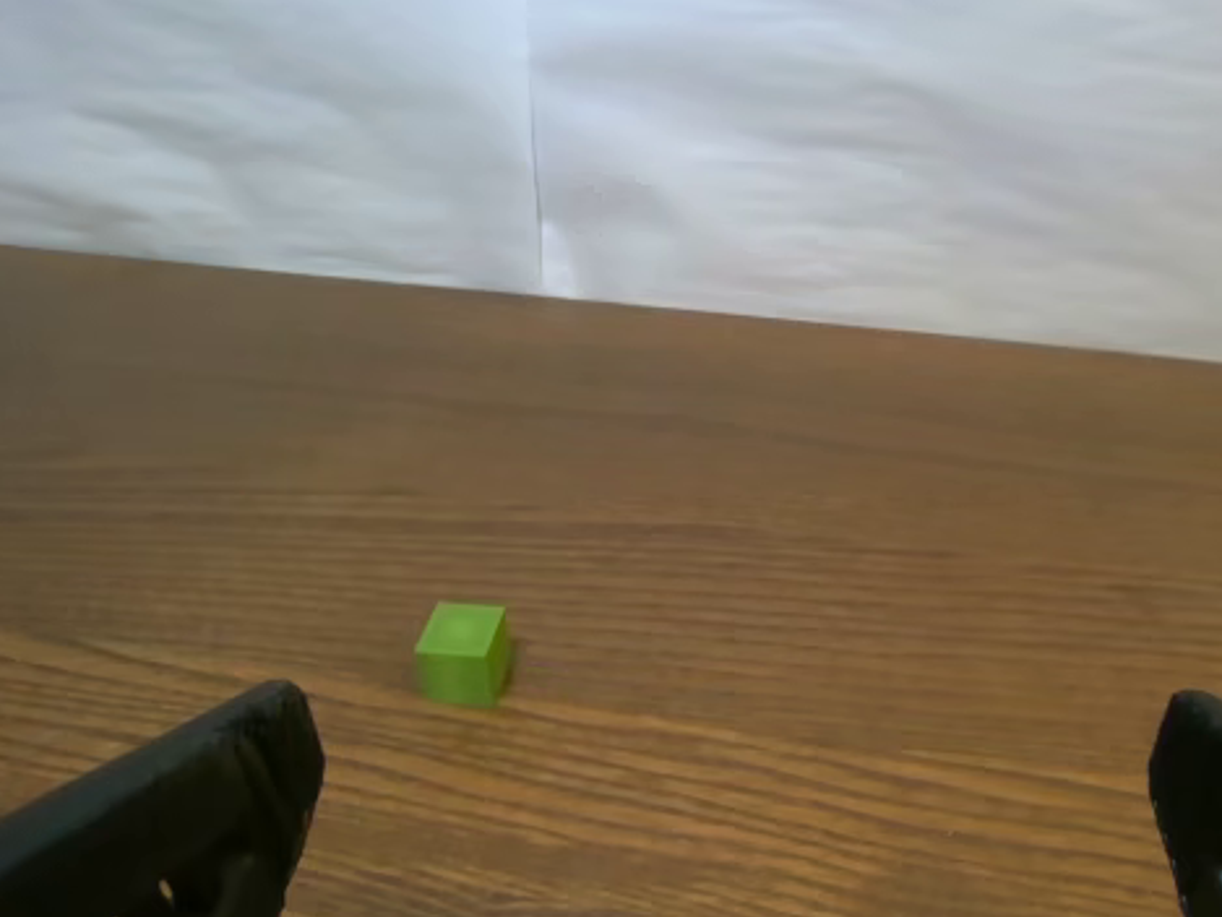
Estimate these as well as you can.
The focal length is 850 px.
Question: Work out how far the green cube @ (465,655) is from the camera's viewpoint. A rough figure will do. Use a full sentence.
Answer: The camera sees the green cube @ (465,655) at a depth of 12 inches.

